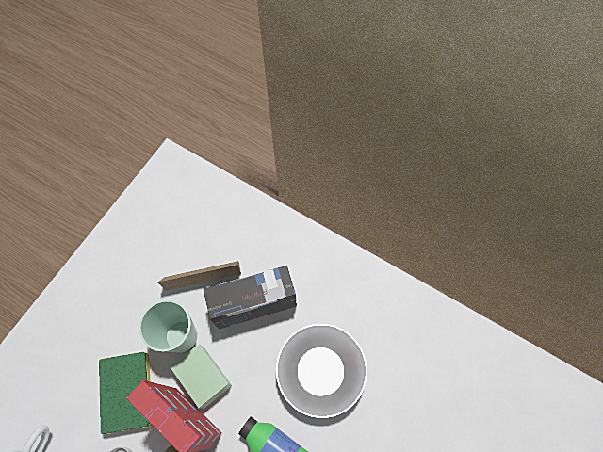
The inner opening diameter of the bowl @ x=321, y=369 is 13 centimeters.
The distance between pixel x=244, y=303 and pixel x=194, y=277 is 11 centimeters.
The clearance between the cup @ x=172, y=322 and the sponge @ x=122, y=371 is 3 centimeters.
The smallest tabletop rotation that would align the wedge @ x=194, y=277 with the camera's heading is 78°.
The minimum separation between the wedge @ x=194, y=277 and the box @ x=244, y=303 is 3 centimeters.
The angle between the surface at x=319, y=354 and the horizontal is 0°.
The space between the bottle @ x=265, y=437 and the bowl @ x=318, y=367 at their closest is 4 centimeters.
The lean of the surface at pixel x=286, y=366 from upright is 45°.
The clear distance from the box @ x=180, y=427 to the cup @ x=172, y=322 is 4 centimeters.
